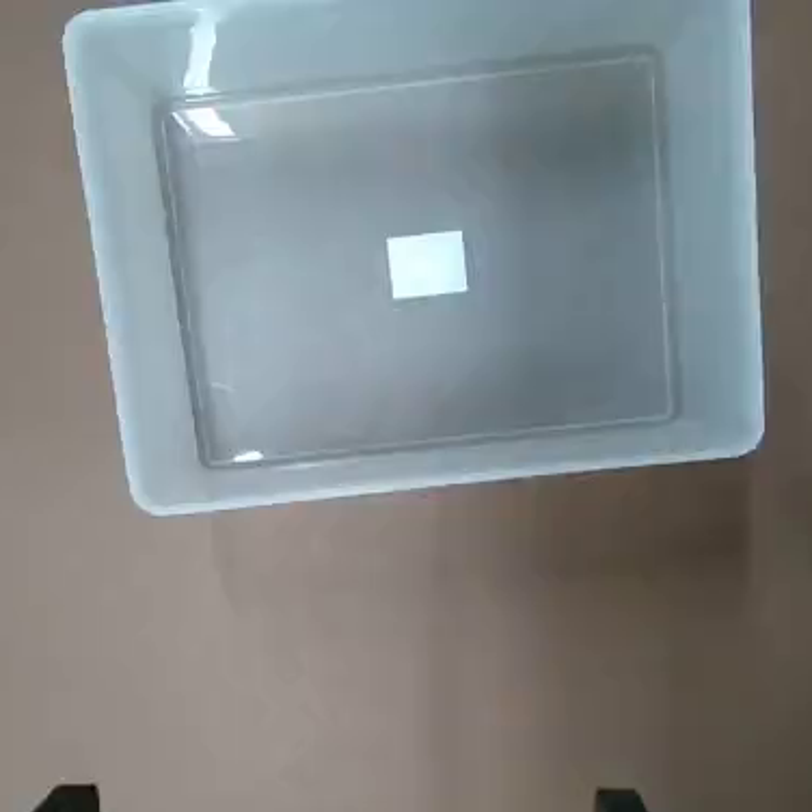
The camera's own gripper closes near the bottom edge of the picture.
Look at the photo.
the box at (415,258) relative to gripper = right: 1.3 centimetres, up: 17.0 centimetres, forward: 37.8 centimetres
